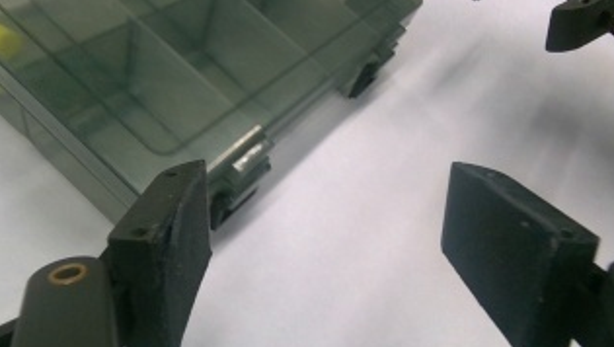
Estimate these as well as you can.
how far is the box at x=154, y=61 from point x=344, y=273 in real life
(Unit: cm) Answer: approx. 11.7 centimetres
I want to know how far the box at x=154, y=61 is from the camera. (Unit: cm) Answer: approx. 16.0 centimetres
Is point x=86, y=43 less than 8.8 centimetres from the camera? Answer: nope
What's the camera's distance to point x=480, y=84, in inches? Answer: approx. 12.2 inches
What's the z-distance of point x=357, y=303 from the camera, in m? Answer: approx. 0.180 metres
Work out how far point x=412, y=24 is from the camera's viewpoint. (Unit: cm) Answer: approx. 31.5 centimetres
